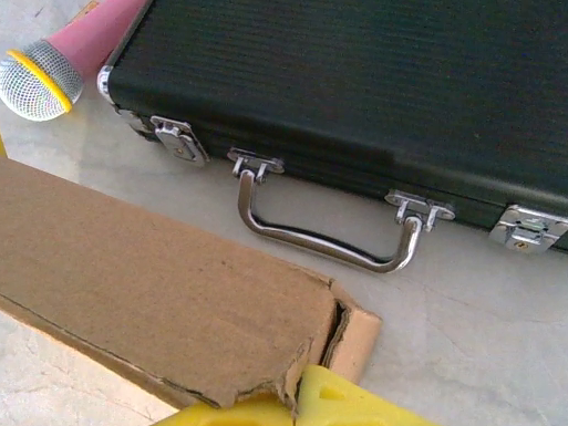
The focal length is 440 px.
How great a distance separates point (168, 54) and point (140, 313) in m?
0.198

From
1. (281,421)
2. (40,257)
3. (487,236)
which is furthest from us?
(487,236)

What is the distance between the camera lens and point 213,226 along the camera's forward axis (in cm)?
27.4

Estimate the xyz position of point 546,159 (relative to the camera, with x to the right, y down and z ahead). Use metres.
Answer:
(0.110, -0.022, 0.182)

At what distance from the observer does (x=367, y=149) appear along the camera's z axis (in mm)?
206

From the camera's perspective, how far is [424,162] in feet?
0.647

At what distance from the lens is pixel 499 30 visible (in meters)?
0.212

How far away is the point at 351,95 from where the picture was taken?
0.702 feet

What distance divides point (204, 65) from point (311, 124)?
7.3cm

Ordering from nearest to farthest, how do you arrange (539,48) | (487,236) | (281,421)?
1. (281,421)
2. (539,48)
3. (487,236)

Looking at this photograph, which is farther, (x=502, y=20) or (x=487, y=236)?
(x=487, y=236)

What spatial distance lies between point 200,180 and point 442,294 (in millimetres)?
164

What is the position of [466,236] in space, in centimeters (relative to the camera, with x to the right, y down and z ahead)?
(10.1, 1.3, 24.0)

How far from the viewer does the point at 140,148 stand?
309 millimetres

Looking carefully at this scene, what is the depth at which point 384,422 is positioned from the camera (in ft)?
0.222

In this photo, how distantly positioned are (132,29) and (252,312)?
0.231 meters

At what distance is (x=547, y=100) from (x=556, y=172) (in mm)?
36

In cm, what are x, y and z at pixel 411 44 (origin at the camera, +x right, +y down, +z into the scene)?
(6.3, -8.4, 21.9)

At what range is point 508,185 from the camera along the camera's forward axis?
0.609ft

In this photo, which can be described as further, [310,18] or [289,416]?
[310,18]

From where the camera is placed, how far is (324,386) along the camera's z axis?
0.081 metres

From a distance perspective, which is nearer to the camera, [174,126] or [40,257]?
[40,257]

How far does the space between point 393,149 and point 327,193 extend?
7.1 cm
